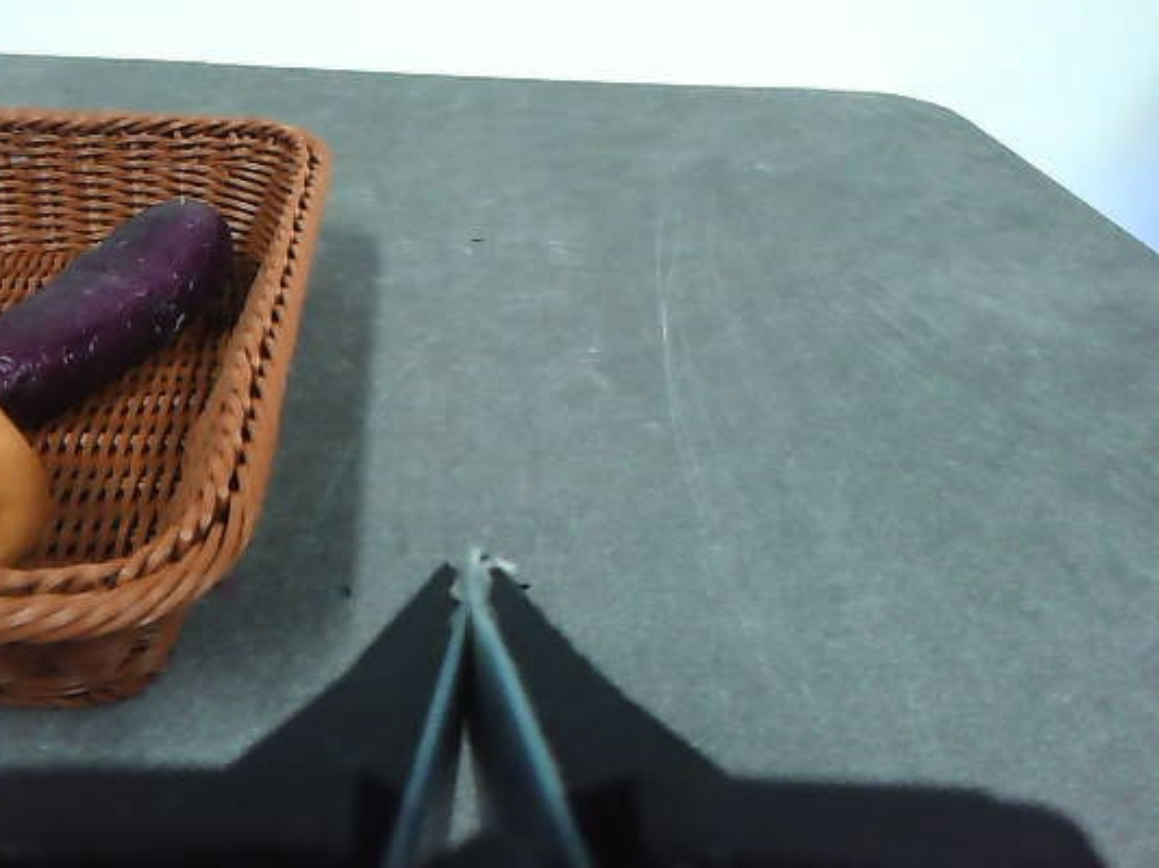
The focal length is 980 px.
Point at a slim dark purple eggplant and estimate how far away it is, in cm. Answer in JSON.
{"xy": [138, 288], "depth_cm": 33.6}
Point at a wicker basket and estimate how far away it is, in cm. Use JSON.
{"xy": [161, 464], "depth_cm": 31.8}
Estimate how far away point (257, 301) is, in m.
0.305
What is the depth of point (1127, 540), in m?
0.335
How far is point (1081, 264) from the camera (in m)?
0.516
